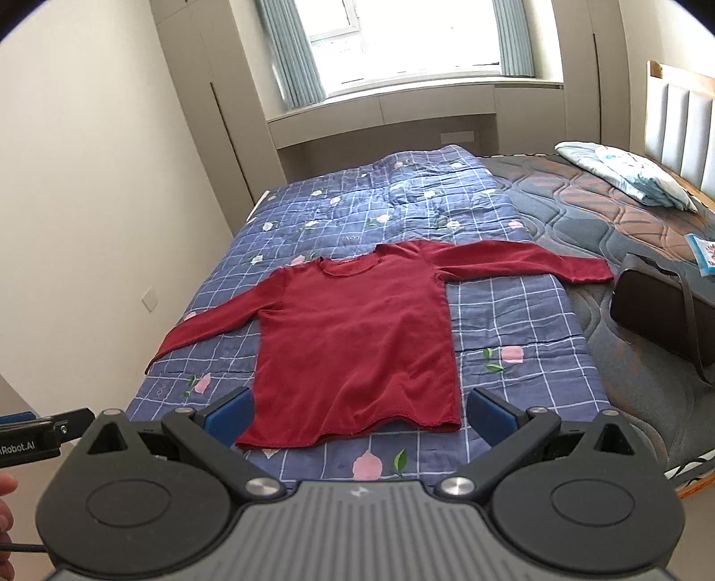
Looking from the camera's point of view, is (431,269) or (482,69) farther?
(482,69)

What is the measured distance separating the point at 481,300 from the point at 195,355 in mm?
657

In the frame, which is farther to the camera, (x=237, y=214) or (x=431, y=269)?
(x=237, y=214)

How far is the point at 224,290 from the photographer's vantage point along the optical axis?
0.920 m

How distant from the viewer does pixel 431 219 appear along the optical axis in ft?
3.064

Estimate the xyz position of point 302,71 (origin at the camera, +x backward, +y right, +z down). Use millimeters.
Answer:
(-1883, -413, -1703)

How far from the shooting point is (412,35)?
6.058 ft

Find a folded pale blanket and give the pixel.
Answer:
(626, 174)

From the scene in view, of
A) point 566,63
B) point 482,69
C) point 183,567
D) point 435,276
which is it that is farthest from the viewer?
point 482,69

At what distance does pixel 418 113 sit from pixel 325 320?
159.8 cm

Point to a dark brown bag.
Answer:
(657,313)

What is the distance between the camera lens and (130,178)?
1365mm

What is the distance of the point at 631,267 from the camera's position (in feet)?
1.540

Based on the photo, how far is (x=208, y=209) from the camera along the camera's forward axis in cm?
206.9

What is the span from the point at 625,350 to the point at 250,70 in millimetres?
2216

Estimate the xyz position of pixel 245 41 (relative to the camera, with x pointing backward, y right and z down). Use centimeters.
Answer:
(-145.3, -71.2, -167.2)

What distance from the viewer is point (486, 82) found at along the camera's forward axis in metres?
1.491

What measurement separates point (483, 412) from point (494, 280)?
0.615 m

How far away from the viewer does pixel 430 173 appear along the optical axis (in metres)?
1.219
